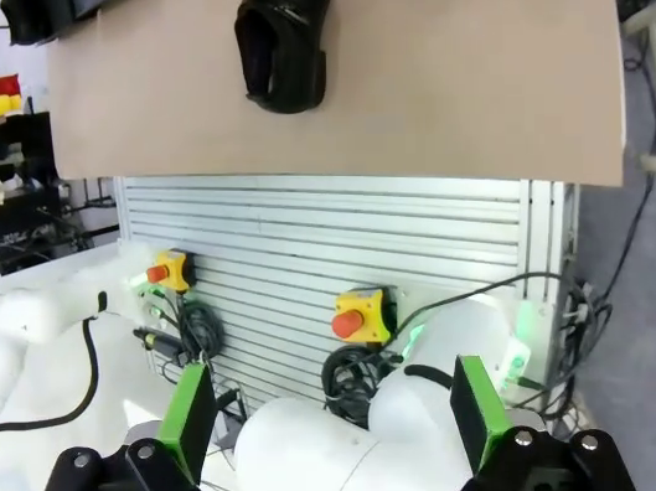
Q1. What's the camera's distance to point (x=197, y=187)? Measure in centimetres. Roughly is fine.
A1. 93

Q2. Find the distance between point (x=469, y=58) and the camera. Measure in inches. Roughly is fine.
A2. 17

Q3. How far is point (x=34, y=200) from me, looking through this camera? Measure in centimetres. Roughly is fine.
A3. 278

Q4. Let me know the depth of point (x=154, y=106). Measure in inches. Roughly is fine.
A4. 29

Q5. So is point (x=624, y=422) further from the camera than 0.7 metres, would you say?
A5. Yep

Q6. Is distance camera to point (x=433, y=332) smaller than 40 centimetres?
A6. Nope

